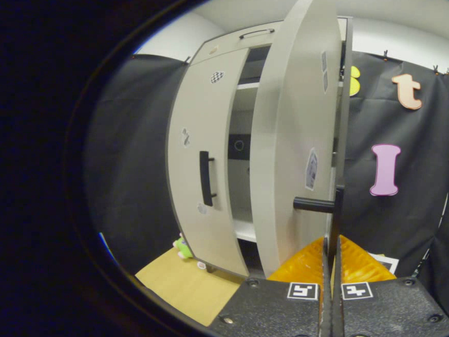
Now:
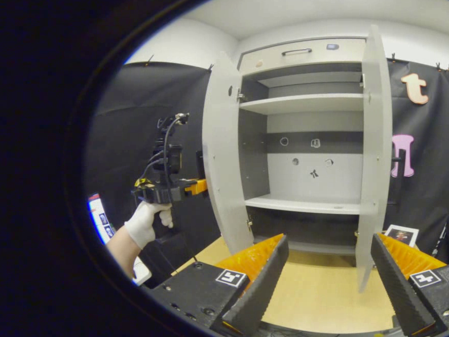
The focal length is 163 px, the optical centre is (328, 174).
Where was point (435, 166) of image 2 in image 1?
[423, 183]
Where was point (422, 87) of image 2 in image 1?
[415, 90]
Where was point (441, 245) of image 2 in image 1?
[422, 270]
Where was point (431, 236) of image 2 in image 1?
[412, 260]
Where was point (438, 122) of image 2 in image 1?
[431, 131]
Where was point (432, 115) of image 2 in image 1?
[425, 124]
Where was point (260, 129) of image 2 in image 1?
hidden
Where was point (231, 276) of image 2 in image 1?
on the gripper
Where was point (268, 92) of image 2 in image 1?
hidden
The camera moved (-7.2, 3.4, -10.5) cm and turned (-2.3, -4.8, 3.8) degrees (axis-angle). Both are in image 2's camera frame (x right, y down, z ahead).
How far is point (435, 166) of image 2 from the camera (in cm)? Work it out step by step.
Same point in image 1: (423, 183)
Lens distortion: too large to triangulate
Estimated depth ≈ 67.0 cm
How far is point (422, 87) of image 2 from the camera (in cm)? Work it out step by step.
Same point in image 1: (415, 90)
Lens distortion: too large to triangulate
Estimated depth ≈ 57.9 cm
